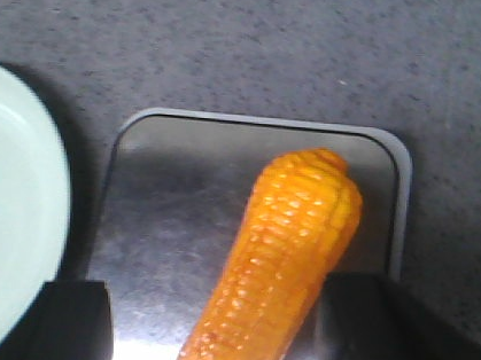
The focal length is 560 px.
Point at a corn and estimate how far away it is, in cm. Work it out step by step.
Position in the image: (264, 288)
Edge pixels: (215, 287), (298, 329)
Size in the image = √((298 − 215)² + (329 − 287)²) = 93 px
Actual size ≈ 3.5 cm
Depth = focal length × actual size ÷ size in the image = 560 × 3.5 ÷ 93 = 21.1 cm
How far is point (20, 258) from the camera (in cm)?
31.1
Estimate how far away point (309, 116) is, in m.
0.306
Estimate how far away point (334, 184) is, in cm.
21.9
